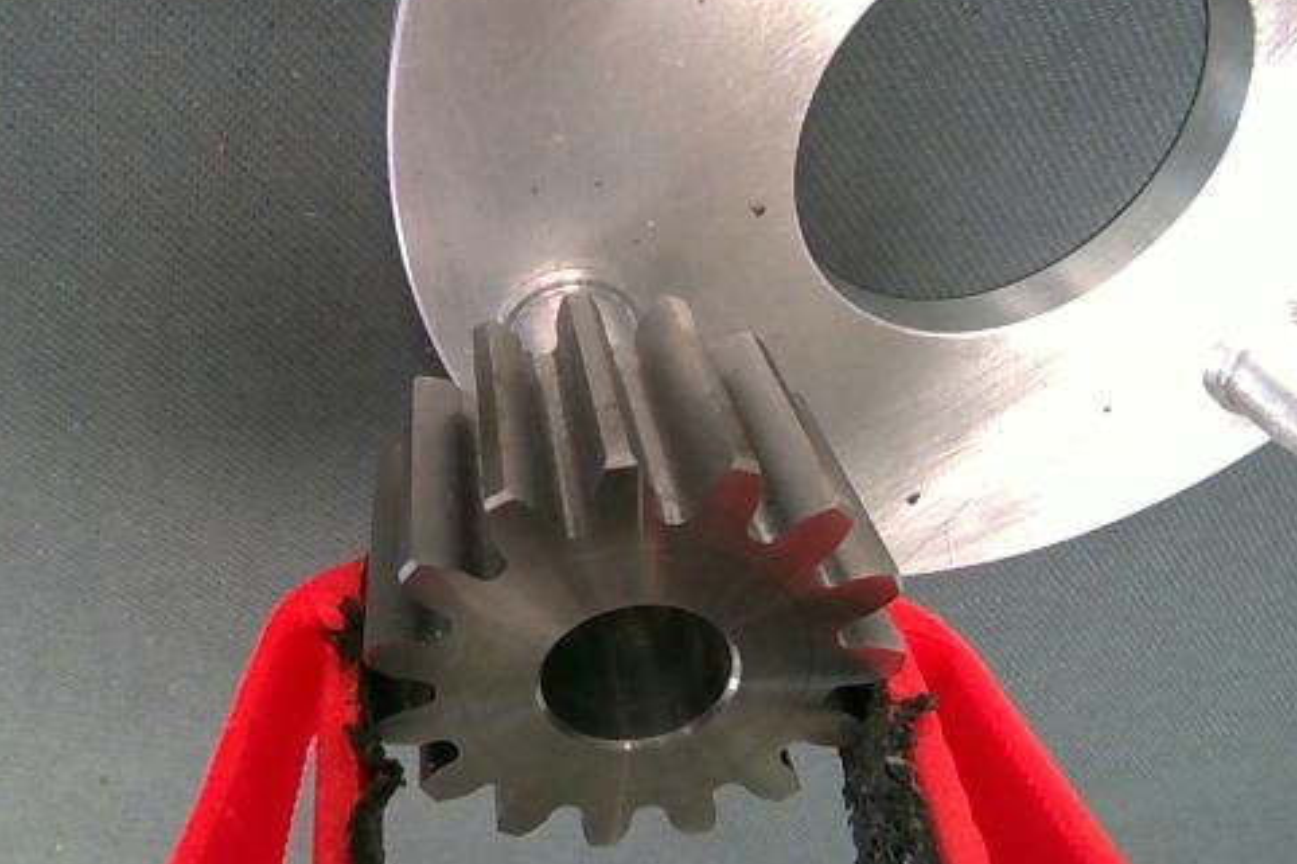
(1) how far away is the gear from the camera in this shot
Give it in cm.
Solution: 7.6 cm
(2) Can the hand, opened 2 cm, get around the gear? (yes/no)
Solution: no
